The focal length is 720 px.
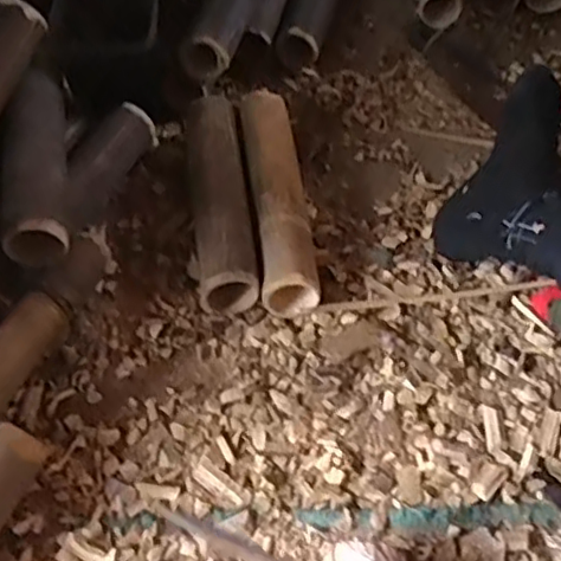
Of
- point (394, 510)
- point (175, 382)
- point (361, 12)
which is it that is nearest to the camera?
point (394, 510)

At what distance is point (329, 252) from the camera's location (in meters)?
0.73

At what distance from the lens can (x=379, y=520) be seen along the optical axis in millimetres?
581

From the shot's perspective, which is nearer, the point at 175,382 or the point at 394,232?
the point at 175,382

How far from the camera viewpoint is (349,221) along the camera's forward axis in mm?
763

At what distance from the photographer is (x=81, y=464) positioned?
24.11 inches

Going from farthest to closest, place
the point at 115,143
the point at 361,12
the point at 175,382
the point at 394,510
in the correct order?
the point at 361,12 → the point at 115,143 → the point at 175,382 → the point at 394,510

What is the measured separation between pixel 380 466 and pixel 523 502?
12.0cm

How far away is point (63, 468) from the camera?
610 mm

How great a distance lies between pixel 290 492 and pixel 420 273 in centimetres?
25.3

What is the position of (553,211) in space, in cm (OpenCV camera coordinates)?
(24.5, -6.2, 63.9)

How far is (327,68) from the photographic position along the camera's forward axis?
896 millimetres

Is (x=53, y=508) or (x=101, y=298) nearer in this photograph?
(x=53, y=508)

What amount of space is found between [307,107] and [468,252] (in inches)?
10.85

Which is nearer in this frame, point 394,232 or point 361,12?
point 394,232

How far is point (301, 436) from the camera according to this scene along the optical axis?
62.5cm

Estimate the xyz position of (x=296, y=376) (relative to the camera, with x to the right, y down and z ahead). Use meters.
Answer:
(0.015, 0.088, 0.657)

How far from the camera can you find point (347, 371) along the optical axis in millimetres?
657

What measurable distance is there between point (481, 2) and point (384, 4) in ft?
0.42

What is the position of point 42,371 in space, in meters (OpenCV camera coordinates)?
(-0.218, 0.083, 0.657)

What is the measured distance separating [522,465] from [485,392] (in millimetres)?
72

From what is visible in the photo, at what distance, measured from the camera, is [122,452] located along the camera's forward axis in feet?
2.03

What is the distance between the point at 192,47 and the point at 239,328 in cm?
31.5
